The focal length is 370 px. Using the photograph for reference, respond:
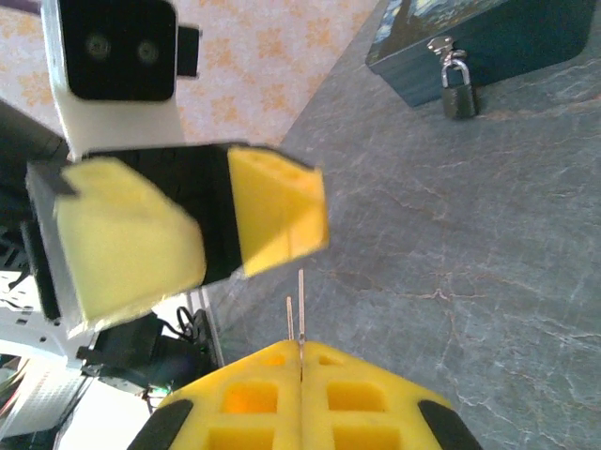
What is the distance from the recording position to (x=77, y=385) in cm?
85.3

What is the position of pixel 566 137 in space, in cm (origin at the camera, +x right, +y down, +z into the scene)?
(18.7, -6.0, 25.8)

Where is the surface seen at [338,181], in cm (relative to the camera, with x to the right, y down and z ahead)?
(4.2, -5.0, 45.1)

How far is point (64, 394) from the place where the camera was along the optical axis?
84.8 centimetres

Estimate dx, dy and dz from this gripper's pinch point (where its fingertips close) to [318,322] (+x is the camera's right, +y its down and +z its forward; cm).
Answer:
(1.4, 6.4, 26.9)

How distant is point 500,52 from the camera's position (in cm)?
30.0

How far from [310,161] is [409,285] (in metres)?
0.279

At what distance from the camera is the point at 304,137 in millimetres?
584

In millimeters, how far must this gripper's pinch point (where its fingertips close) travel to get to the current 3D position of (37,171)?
96

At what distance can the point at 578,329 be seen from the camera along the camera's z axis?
202mm

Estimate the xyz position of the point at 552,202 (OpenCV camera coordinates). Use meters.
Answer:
(0.167, -0.013, 0.245)

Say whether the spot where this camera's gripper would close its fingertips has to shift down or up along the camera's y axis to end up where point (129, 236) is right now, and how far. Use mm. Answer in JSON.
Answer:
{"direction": "up", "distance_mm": 31}

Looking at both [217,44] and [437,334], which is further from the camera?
[217,44]

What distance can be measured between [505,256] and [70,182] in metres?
0.256

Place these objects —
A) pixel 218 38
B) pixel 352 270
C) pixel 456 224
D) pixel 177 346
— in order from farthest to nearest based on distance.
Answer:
pixel 218 38, pixel 177 346, pixel 352 270, pixel 456 224

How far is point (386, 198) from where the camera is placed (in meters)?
0.372

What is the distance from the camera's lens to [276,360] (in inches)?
3.17

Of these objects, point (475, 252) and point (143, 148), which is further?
point (475, 252)

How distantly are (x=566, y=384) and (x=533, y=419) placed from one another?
0.026 meters

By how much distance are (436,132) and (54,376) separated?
3.083ft

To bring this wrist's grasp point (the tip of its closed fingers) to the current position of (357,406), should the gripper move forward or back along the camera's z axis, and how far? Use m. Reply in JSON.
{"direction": "back", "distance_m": 0.020}

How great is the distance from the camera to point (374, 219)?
371 mm

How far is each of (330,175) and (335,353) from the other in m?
0.401

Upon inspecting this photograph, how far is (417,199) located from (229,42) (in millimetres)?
469

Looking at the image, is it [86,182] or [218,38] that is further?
[218,38]

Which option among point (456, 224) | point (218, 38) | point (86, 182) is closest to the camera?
point (86, 182)

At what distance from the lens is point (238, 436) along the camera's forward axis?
0.194 ft
